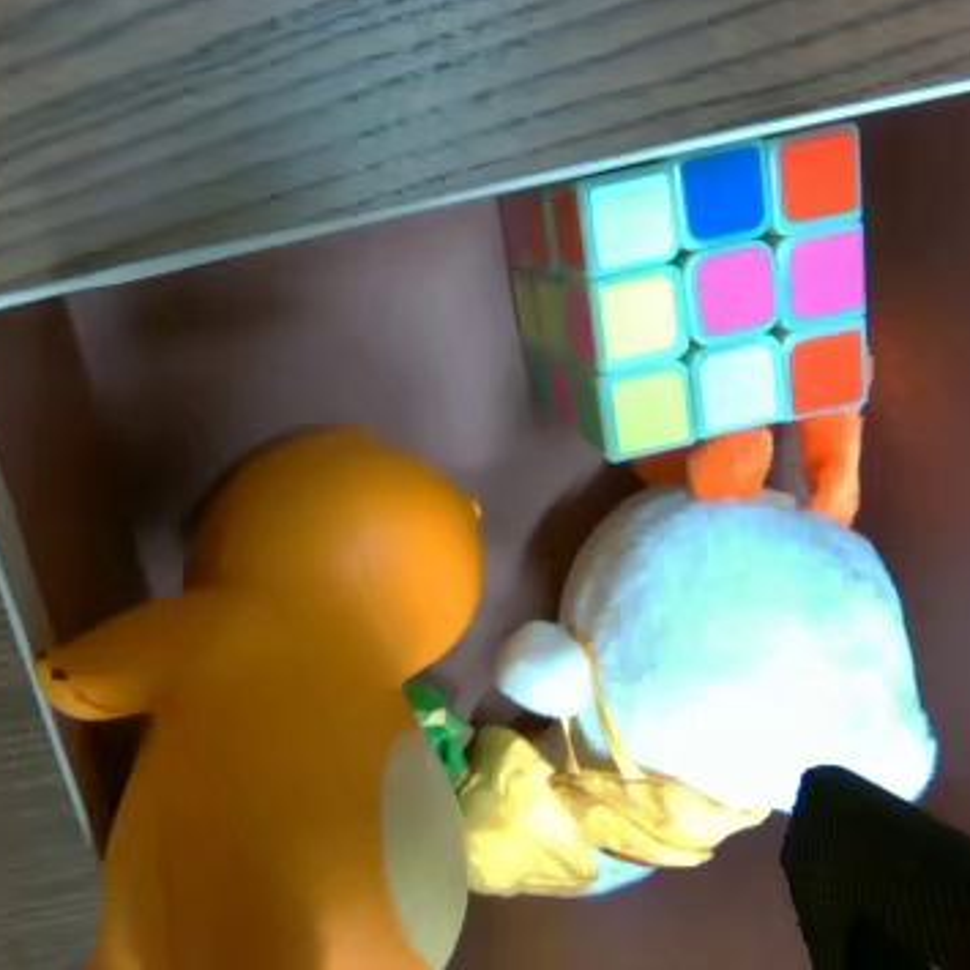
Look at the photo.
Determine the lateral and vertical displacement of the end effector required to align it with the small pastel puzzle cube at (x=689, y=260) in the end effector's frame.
right 2.5 inches, up 1.4 inches
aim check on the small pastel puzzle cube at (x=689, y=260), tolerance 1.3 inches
nope
